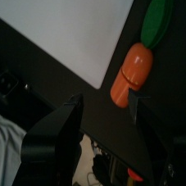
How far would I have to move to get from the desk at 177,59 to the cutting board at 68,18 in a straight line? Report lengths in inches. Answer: About 6 inches, straight-line.
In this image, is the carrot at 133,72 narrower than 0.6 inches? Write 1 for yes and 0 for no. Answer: 0
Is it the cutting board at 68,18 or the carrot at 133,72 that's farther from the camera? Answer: The cutting board is the farther one.
